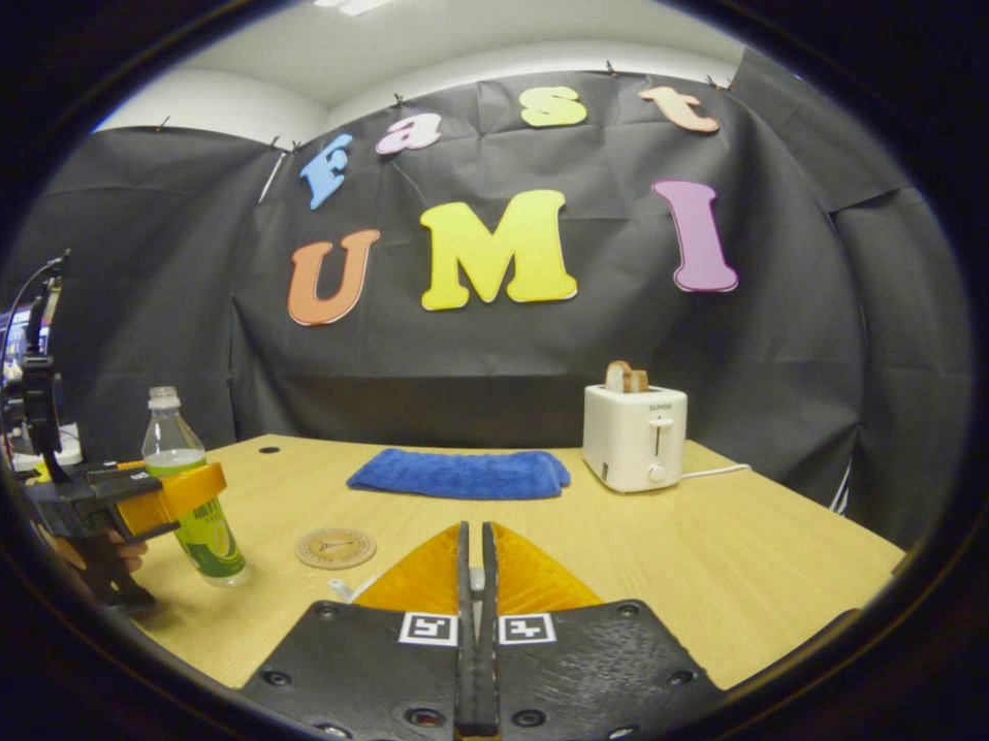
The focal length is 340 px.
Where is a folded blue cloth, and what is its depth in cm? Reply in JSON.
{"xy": [457, 475], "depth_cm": 58.0}
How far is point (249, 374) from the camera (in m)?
0.929
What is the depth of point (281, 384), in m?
0.919
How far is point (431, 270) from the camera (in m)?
0.778
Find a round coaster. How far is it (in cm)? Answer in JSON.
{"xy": [335, 547], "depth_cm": 33.9}
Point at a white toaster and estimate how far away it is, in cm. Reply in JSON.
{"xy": [634, 439], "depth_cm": 45.7}
